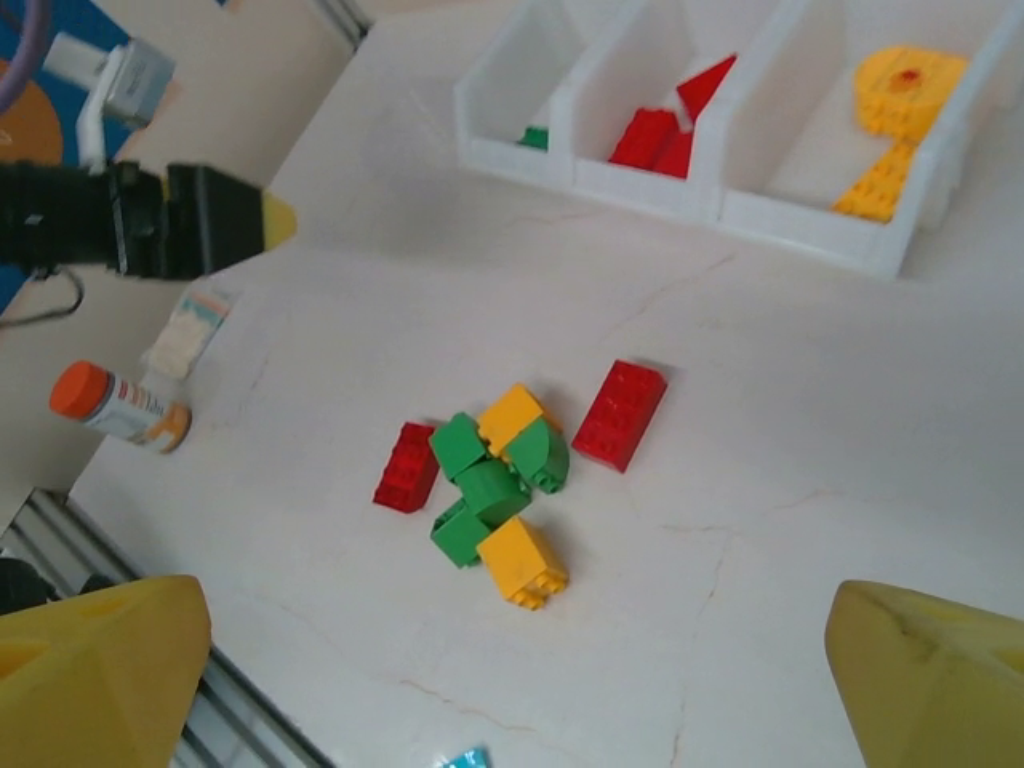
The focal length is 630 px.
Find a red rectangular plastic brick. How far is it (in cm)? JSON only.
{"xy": [631, 392], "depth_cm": 38.0}
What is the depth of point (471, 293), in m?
0.514
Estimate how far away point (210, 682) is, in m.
0.466
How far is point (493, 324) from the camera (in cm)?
48.8
